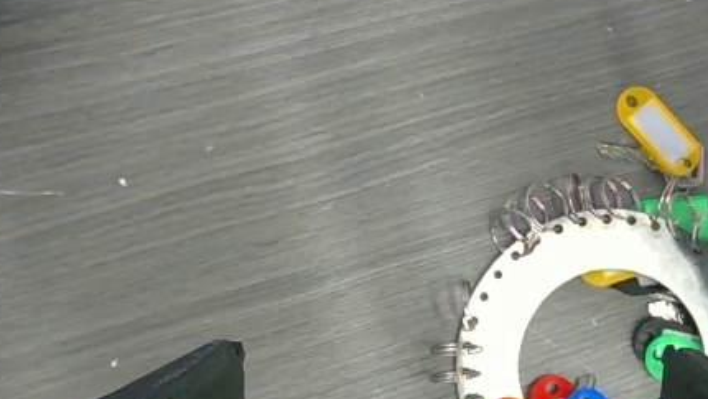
Q1. Drag the green tag @ (692,206) horizontally toward the nearest side edge of the frame. Which of its sides is at the back, left or right? Answer in JSON.
A1. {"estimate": "left"}

Q2. Pushing the green tag @ (692,206) leftward: does that bring it nearer the image centre? Answer in JSON.
A2. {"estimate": "yes"}

Q3. To move the yellow key tag @ (669,142) farther from the middle of the picture, which way would it have to go, left or right? Answer in JSON.
A3. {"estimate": "right"}

Q4. For someone behind the camera facing the same way, is the yellow key tag @ (669,142) on their left-hand side? Answer in JSON.
A4. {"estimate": "no"}

